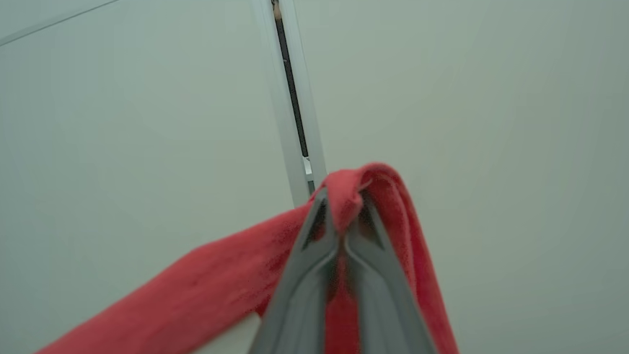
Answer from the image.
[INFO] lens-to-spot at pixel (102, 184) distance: 0.833 meters
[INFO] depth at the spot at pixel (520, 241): 0.644 meters
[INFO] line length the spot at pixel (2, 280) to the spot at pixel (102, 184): 0.411 meters
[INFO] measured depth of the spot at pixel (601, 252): 0.611 meters
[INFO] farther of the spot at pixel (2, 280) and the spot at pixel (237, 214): The spot at pixel (2, 280)
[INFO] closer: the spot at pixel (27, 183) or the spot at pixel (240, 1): The spot at pixel (240, 1)
